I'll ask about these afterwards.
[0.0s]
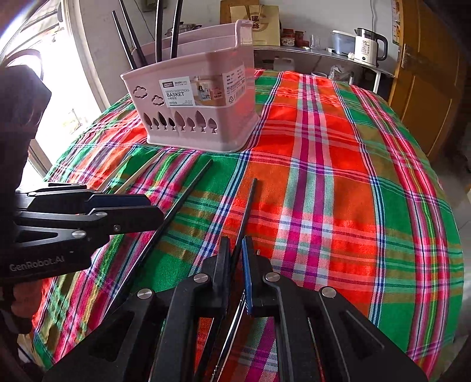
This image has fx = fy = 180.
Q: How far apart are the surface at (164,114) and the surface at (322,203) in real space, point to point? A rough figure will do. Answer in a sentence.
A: Going straight from the surface at (164,114) to the surface at (322,203) covers 191 millimeters.
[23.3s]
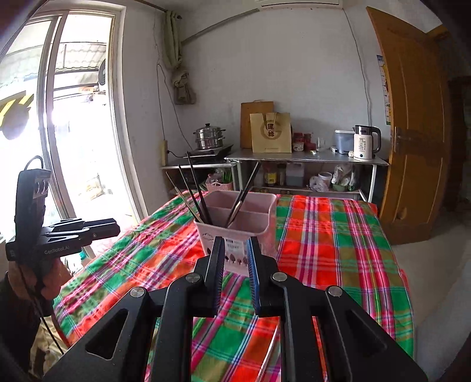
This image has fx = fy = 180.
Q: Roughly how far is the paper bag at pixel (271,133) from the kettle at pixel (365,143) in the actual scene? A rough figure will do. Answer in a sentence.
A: Measured in 3D, the distance from the paper bag at pixel (271,133) to the kettle at pixel (365,143) is 712 millimeters.
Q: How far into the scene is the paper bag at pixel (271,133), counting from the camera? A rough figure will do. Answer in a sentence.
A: Relative to the camera, the paper bag at pixel (271,133) sits at a depth of 1319 millimeters.
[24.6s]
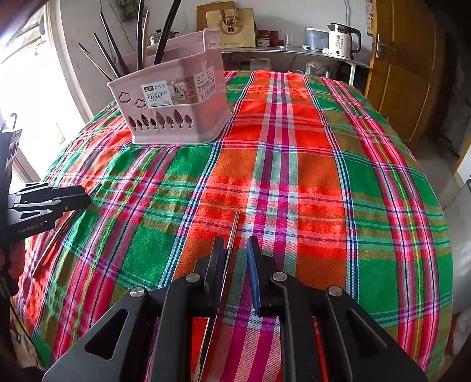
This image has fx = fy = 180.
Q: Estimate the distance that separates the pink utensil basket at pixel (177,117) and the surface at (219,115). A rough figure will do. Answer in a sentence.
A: Between the pink utensil basket at pixel (177,117) and the surface at (219,115), the distance is 57 millimeters.
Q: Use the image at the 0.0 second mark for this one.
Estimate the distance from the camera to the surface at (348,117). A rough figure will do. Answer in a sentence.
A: The photo places the surface at (348,117) at a depth of 228 millimeters.
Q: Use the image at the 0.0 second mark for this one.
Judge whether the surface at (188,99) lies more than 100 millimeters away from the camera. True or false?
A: True.
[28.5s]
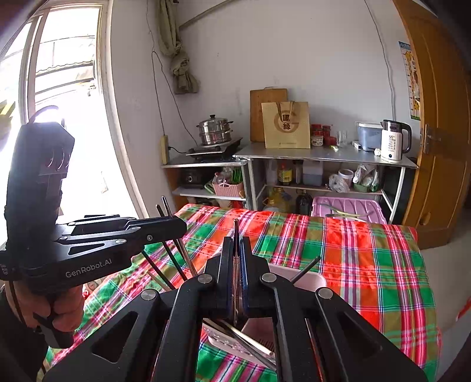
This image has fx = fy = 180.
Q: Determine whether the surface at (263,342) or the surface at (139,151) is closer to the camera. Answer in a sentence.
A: Of the surface at (263,342) and the surface at (139,151), the camera is closer to the surface at (263,342).
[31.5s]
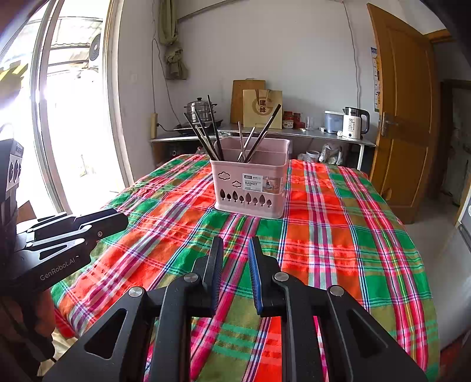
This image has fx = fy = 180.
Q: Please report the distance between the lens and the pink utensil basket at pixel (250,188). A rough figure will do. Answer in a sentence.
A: From where the picture was taken, the pink utensil basket at pixel (250,188) is about 345 millimeters away.
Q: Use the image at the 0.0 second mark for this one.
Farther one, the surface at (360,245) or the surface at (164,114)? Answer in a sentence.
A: For the surface at (360,245) versus the surface at (164,114), the deeper object is the surface at (164,114).
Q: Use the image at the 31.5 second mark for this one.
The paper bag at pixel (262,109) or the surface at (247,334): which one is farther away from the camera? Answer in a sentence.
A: Given the paper bag at pixel (262,109) and the surface at (247,334), the farther one from the lens is the paper bag at pixel (262,109).
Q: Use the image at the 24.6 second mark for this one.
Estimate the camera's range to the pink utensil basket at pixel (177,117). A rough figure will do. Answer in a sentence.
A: The pink utensil basket at pixel (177,117) is at a depth of 200 millimeters.
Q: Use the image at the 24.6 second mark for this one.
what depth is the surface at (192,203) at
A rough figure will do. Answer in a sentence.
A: The camera is separated from the surface at (192,203) by 160 millimeters.
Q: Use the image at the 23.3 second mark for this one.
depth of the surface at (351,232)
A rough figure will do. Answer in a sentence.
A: The estimated depth of the surface at (351,232) from the camera is 408 millimeters.
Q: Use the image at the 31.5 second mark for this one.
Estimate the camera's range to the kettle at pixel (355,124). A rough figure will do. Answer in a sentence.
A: The depth at the kettle at pixel (355,124) is 973 millimeters.
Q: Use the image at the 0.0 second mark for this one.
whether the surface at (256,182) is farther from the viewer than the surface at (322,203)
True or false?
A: True.
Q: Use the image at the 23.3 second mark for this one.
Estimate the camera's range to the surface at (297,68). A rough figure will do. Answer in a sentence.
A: The estimated depth of the surface at (297,68) from the camera is 1230 millimeters.
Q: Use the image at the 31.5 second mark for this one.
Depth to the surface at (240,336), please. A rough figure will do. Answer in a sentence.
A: The camera sees the surface at (240,336) at a depth of 160 millimeters.
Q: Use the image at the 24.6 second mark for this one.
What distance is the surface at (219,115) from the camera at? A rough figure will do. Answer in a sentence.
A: Along the camera's viewing axis, the surface at (219,115) is 223 millimeters out.
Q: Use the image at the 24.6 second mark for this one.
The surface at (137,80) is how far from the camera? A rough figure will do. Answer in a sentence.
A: Along the camera's viewing axis, the surface at (137,80) is 158 millimeters out.
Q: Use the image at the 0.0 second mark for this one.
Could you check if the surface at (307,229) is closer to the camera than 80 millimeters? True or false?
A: False.
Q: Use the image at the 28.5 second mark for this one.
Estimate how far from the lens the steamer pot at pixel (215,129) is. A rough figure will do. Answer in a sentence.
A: The depth at the steamer pot at pixel (215,129) is 1270 millimeters.
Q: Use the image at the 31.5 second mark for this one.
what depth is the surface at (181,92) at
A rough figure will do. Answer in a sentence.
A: The distance between the lens and the surface at (181,92) is 1636 millimeters.
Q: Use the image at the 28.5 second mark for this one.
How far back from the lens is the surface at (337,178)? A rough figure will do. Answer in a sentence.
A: The camera sees the surface at (337,178) at a depth of 1219 millimeters.
